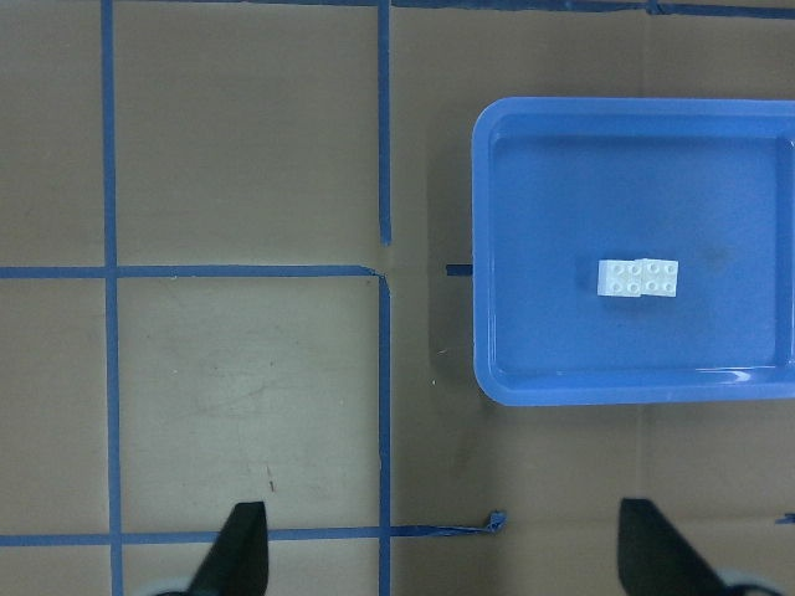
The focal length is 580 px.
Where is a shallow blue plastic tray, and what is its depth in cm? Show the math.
Position in the image: (584, 180)
Edge pixels: (633, 99), (633, 401)
Span in pixels = 401 − 99 = 302 px
Actual span ≈ 26.4 cm
Depth = focal length × actual span / span in pixels = 580 × 26.4 / 302 = 50.7 cm
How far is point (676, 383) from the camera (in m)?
0.518
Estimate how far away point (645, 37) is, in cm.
52.9
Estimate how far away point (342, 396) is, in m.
0.523
